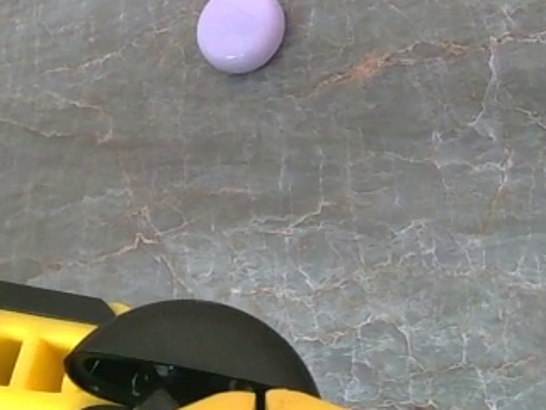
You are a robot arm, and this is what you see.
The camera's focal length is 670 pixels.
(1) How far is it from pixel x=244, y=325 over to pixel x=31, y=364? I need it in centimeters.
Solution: I'd say 4.6 centimeters.
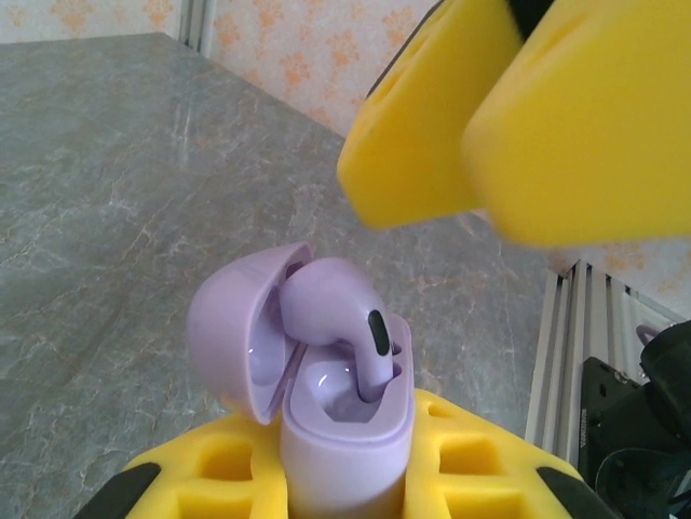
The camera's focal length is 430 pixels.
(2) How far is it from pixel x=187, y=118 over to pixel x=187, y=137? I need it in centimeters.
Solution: I'd say 4.6 centimeters.
